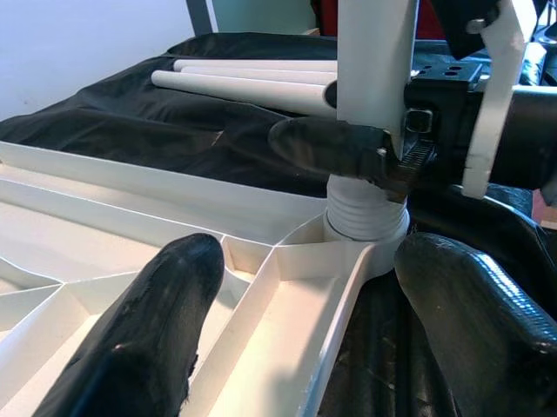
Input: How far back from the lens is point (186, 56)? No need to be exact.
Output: 63 cm
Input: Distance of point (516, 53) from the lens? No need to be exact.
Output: 14 cm
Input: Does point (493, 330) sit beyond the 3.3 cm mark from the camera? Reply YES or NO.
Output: YES
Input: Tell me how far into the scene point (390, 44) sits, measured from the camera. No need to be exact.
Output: 16 cm
